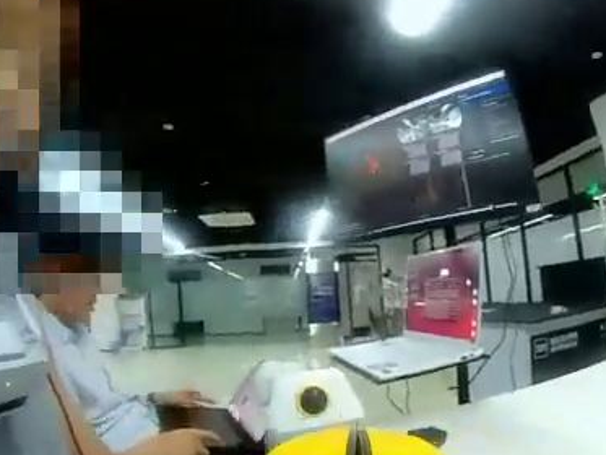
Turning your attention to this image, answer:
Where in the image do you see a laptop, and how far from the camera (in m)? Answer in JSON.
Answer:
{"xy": [429, 317], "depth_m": 0.826}

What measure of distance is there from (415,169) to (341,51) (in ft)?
5.75

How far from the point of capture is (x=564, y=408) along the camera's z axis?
46.7 cm

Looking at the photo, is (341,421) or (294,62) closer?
(341,421)

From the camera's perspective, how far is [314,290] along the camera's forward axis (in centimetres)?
478.5

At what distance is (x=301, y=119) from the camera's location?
3085mm

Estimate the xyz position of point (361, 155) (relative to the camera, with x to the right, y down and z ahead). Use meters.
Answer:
(0.165, -0.212, 0.973)

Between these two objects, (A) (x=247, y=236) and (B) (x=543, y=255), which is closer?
(B) (x=543, y=255)

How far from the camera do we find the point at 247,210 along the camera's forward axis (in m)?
5.05

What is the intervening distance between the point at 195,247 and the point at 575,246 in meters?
5.08

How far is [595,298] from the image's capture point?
2.23 m

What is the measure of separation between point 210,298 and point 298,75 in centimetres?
340.7

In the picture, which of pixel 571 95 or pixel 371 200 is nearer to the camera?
pixel 371 200

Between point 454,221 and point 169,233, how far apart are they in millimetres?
4853

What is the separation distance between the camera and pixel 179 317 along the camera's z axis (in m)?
4.71

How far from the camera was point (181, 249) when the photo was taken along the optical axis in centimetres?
492.5

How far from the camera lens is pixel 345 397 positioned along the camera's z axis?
0.775ft

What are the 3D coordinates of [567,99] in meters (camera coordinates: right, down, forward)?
(2.287, -1.254, 2.250)
